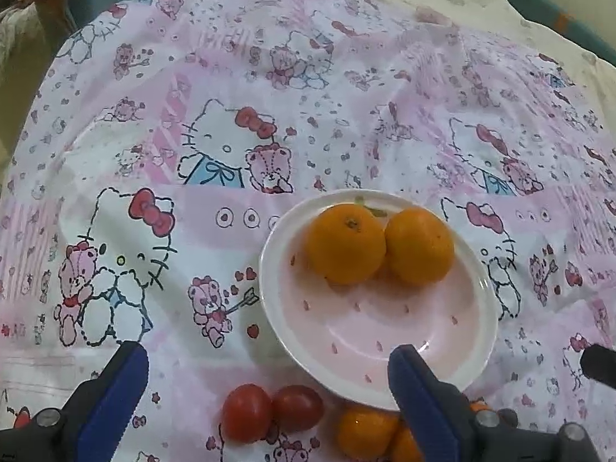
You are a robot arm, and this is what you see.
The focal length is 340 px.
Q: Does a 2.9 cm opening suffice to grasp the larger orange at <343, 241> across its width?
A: No
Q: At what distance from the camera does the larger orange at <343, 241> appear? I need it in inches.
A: 9.4 in
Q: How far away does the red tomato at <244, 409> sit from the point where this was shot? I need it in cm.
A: 19.1 cm
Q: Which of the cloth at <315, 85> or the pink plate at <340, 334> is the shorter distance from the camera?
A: The pink plate
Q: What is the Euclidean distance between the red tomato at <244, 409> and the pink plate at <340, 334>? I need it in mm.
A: 94 mm
